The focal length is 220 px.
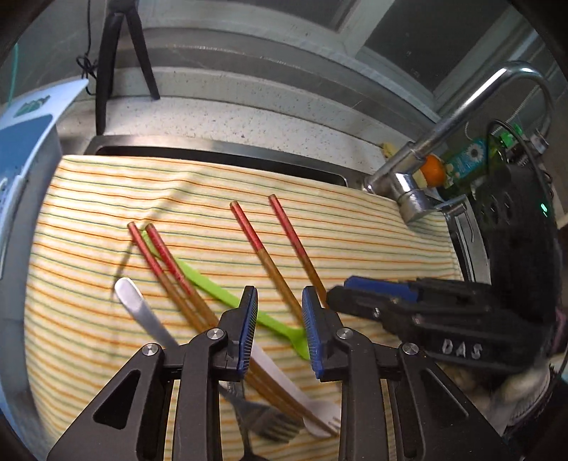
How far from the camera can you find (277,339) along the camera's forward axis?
147 millimetres

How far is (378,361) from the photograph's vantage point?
0.063 meters

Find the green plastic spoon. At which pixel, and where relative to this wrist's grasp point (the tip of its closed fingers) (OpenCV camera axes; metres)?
(220, 292), offset (-0.041, 0.005, 0.014)

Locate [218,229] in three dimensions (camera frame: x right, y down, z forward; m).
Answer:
(-0.048, -0.005, 0.167)

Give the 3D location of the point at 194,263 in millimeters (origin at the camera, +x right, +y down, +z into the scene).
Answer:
(-62, 20, 150)

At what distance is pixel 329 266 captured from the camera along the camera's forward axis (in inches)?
7.30

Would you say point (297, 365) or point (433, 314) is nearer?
point (433, 314)

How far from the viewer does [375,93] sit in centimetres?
32.2

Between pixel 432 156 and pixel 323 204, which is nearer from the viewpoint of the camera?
pixel 323 204

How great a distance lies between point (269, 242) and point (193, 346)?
0.115 m

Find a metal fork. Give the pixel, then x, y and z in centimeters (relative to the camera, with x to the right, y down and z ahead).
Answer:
(149, 319), at (-8.9, 5.7, 12.2)

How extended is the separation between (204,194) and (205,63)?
0.221 m

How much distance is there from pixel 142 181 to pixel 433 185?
0.508 metres

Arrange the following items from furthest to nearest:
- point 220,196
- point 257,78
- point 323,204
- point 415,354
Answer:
point 257,78 → point 323,204 → point 220,196 → point 415,354

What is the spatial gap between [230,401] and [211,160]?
23.8 cm

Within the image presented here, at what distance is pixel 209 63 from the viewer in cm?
22.7

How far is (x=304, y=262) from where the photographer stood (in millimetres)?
177

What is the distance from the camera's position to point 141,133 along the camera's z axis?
0.216 metres

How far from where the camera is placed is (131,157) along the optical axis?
0.508 ft

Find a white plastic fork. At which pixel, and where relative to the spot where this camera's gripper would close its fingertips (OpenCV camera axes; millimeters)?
(302,394), offset (17, 84, 1)
